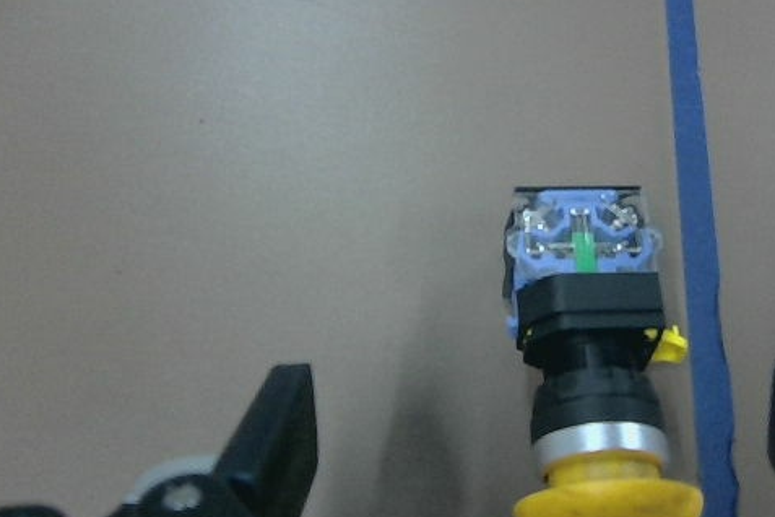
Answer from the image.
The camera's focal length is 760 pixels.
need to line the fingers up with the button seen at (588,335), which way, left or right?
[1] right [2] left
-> 1
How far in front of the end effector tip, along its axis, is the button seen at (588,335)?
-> 0.012 m.
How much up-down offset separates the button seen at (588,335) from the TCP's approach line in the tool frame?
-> Up: 0.006 m.
